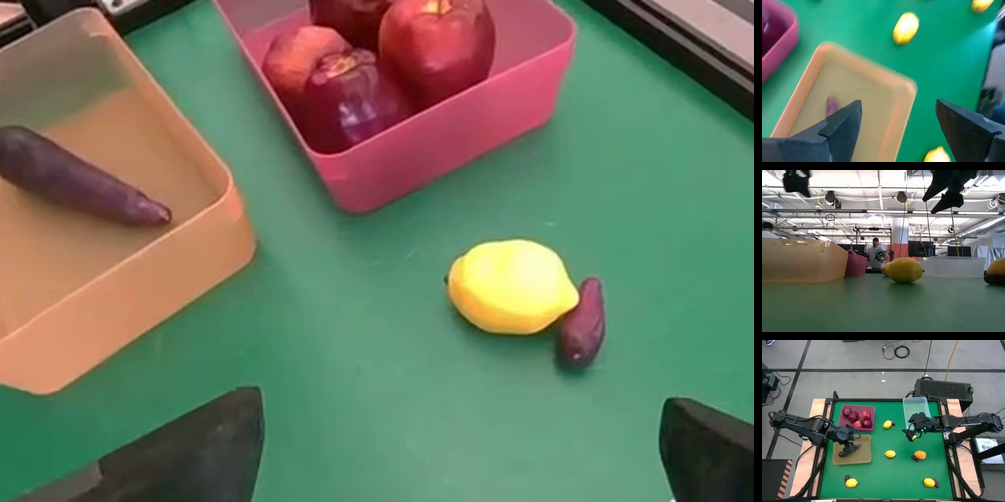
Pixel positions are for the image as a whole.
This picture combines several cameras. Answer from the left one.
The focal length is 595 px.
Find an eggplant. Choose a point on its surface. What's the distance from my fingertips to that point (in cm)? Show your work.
Where the fingertips would meet: pixel (471, 414), depth: about 10.9 cm
Eggplant: pixel (579, 323), depth: about 31.8 cm
Ahead = object depth - fingertip depth = 31.8 - 10.9 = 20.9 cm
Right of the fingertips: about 7.8 cm
Down from the fingertips: about -1.3 cm
Distance = sqrt(ahead^2 + right^2 + down^2) = sqrt(20.9^2 + 7.8^2 + (-1.3)^2) = 22.3 cm
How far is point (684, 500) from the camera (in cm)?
9.9
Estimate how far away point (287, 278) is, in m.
0.385
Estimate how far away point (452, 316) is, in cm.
35.6
